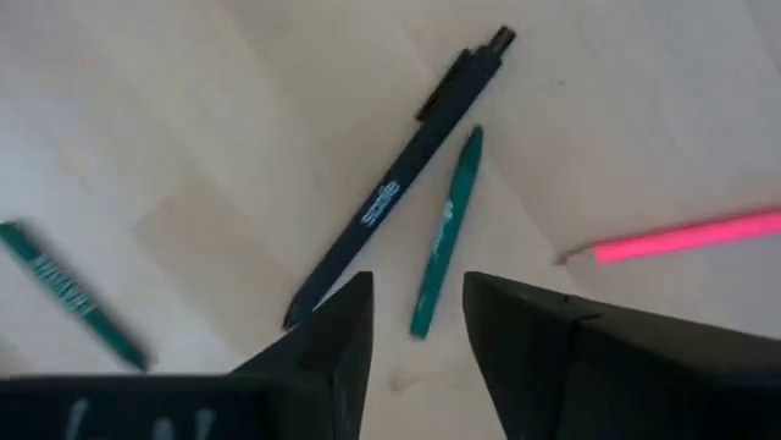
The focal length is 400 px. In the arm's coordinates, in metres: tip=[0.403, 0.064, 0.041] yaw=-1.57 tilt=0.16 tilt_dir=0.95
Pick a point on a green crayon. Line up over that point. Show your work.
Green crayon: at (444, 232)
Where the gripper would land: (432, 230)
Error right in the image ≈ 0.005 m
Error up in the image ≈ -0.001 m
Image right, in the arm's axes = (cos(yaw), sin(yaw)) = (cos(-1.57), sin(-1.57)) = (0.001, -1.000)
Image up, in the arm's axes = (-sin(yaw), cos(yaw)) = (1.000, 0.001)
Move = error right × image right + error up × image up = 0.005 × (0.001, -1.000) + (-0.001) × (1.000, 0.001) = (-0.001, -0.005) m
New position = tip + move = (0.403, 0.064) + (-0.001, -0.005) = (0.402, 0.059) m
Length of the move = √((-0.001)² + (-0.005)²) = 0.005 m
Lined up already (within 0.02 m)? 0.005 < 0.02, so yes
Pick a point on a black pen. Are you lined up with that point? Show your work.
Black pen: at (397, 196)
Where the gripper would land: (432, 230)
Error right in the image ≈ -0.014 m
Error up in the image ≈ 0.014 m
Image right, in the arm's axes = (cos(yaw), sin(yaw)) = (cos(-1.57), sin(-1.57)) = (0.001, -1.000)
Image up, in the arm's axes = (-sin(yaw), cos(yaw)) = (1.000, 0.001)
Move = error right × image right + error up × image up = -0.014 × (0.001, -1.000) + 0.014 × (1.000, 0.001) = (0.014, 0.014) m
New position = tip + move = (0.403, 0.064) + (0.014, 0.014) = (0.417, 0.078) m
Length of the move = √(0.014² + 0.014²) = 0.01980 m
Lined up (within 0.02 m)? 0.01980 < 0.02, so yes
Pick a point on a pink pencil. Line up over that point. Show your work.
Pink pencil: at (683, 238)
Where the gripper would land: (432, 230)
Error right in the image ≈ 0.098 m
Error up in the image ≈ -0.001 m
Image right, in the arm's axes = (cos(yaw), sin(yaw)) = (cos(-1.57), sin(-1.57)) = (0.001, -1.000)
Image up, in the arm's axes = (-sin(yaw), cos(yaw)) = (1.000, 0.001)
Move = error right × image right + error up × image up = 0.098 × (0.001, -1.000) + (-0.001) × (1.000, 0.001) = (-0.001, -0.098) m
New position = tip + move = (0.403, 0.064) + (-0.001, -0.098) = (0.402, -0.034) m
Length of the move = √((-0.001)² + (-0.098)²) = 0.098 m
Lined up already (within 0.02 m)? 0.098 ≥ 0.02, so no
